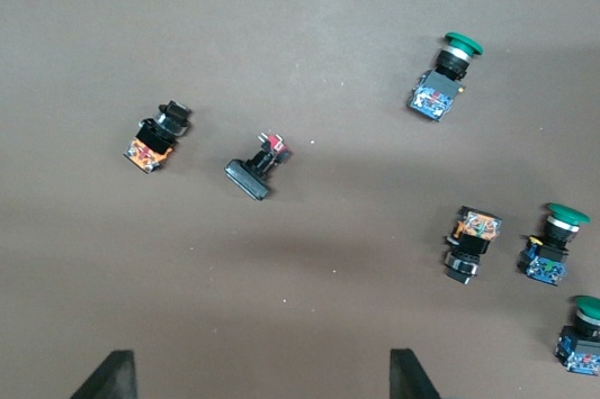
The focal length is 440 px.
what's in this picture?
six small electrical-looking parts, three of them with green mushroom-shaped tops, are spread out on a plain surface, with two dark gripper fingers poking in at the bottom.
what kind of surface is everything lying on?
it's a plain, flat grey-brown surface with a few tiny white specks.
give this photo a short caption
scattered push-button switches and small parts
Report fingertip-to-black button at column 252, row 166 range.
11.9 inches
